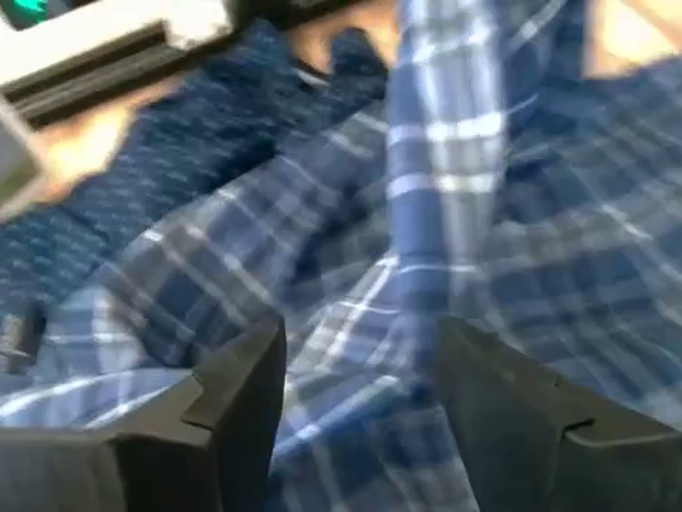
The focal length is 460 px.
Which is the more distant of the surface at x=34, y=326 and the surface at x=294, y=63? surface at x=294, y=63
Which is the more distant of the surface at x=269, y=269 and the surface at x=44, y=462? surface at x=269, y=269
Which is the more distant of the surface at x=668, y=71 and the surface at x=658, y=417? surface at x=668, y=71
